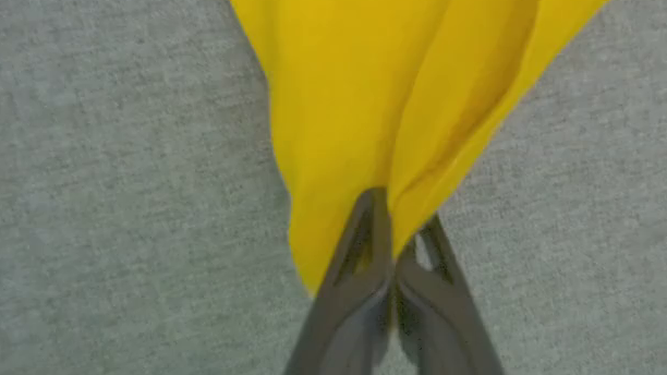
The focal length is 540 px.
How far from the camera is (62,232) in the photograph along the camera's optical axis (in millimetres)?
121

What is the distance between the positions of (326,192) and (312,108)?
1.9 centimetres

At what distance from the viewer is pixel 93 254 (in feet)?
0.40

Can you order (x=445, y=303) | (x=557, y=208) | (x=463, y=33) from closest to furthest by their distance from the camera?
(x=445, y=303) < (x=463, y=33) < (x=557, y=208)

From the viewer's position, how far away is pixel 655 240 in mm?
138

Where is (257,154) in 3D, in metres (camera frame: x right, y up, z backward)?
(-0.017, 0.008, -0.123)

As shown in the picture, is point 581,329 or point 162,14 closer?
point 162,14

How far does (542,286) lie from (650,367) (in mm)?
44

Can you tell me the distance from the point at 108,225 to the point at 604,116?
123 millimetres

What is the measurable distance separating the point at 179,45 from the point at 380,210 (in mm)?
60

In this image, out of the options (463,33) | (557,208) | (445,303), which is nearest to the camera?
(445,303)

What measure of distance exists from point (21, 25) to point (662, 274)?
17.0cm

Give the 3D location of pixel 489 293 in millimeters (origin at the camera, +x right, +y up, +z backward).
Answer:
(40, -27, -134)

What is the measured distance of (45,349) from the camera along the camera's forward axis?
0.12m

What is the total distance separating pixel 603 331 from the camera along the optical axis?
0.14 meters

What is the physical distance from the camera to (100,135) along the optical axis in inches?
4.70

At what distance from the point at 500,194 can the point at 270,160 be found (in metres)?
0.06

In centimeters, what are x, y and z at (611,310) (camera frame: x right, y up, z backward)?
(7.6, -3.3, -13.9)

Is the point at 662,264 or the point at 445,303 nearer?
the point at 445,303

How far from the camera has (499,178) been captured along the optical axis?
130mm

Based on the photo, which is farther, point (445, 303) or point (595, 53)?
point (595, 53)

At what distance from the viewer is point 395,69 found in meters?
0.12

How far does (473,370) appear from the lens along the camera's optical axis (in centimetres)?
6.6
